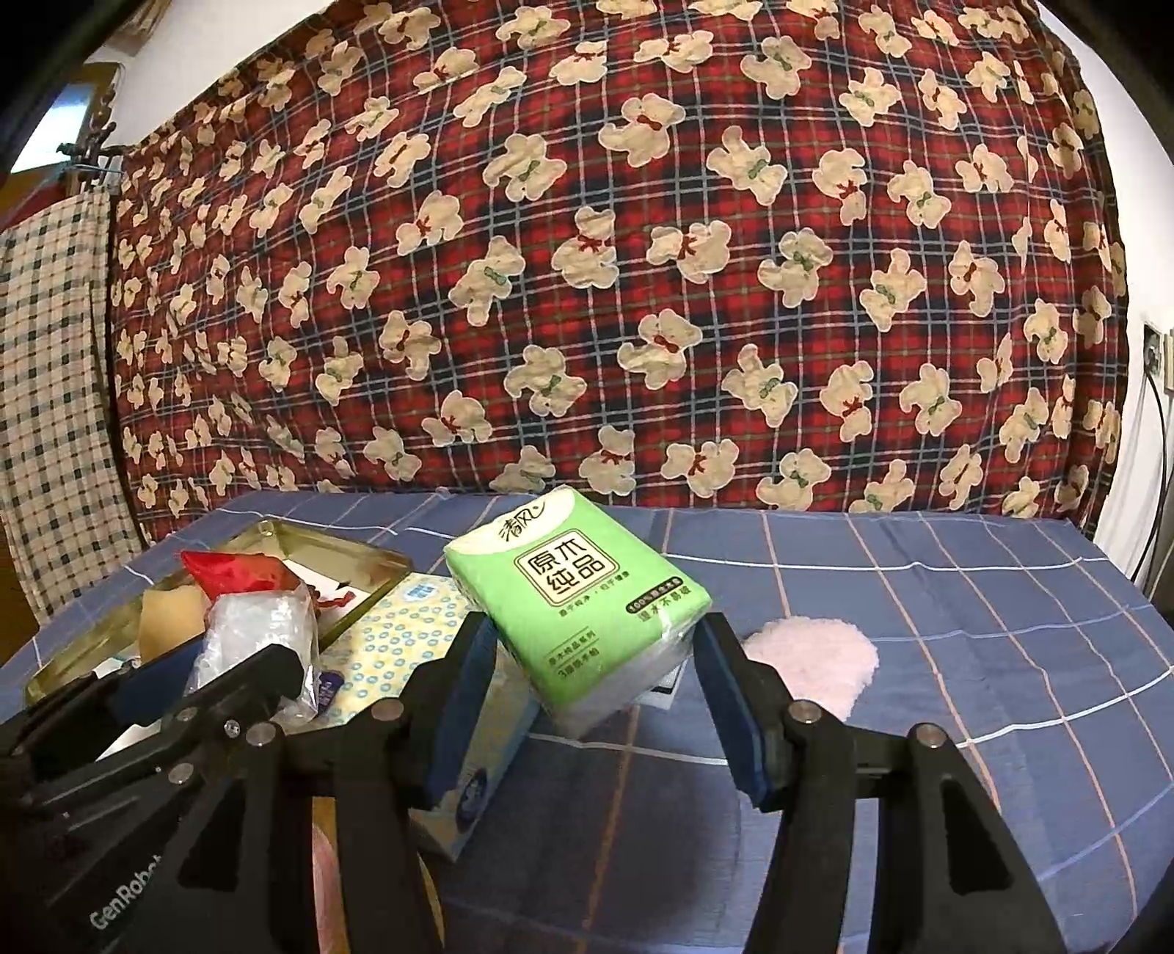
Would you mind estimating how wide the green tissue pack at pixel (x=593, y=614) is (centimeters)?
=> approximately 4.7 cm
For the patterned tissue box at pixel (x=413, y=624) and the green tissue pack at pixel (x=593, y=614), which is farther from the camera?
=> the patterned tissue box
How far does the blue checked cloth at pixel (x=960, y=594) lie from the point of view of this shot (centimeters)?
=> approximately 26.0 cm
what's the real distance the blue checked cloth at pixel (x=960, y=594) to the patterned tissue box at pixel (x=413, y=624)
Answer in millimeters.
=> approximately 376 mm
